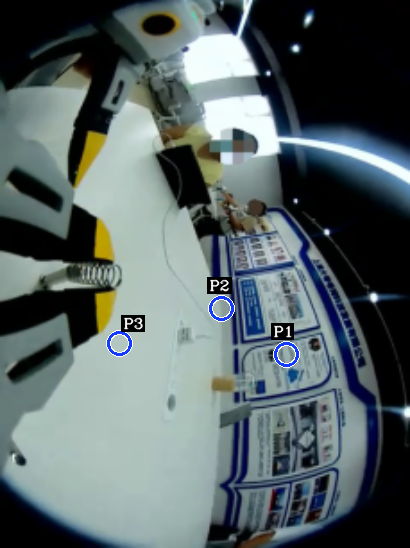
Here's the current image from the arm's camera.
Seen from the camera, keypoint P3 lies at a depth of 23 centimeters.
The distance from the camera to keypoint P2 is 266 centimeters.
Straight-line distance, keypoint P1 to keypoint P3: 213 centimeters.
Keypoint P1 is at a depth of 182 centimeters.
